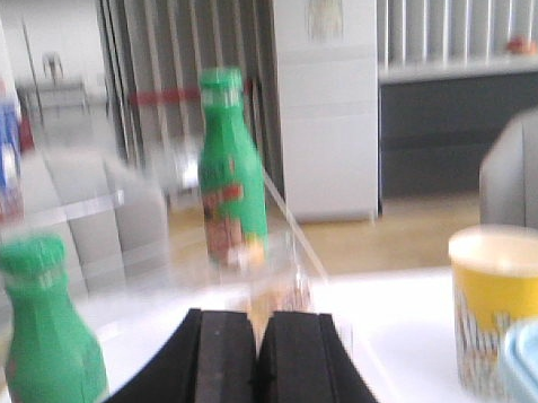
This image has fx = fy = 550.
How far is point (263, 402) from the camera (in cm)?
8.8
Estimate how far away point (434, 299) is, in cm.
87.8
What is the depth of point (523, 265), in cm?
63.3
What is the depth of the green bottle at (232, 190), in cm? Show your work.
Actual span: about 18.9 cm
Opposite edges: (224, 67), (237, 264)
Apparent span = sqrt((237 - 224)^2 + (264 - 67)^2) = 197 px
Distance = focal length * actual span / apparent span = 550 * 18.9 / 197 = 52.8 cm
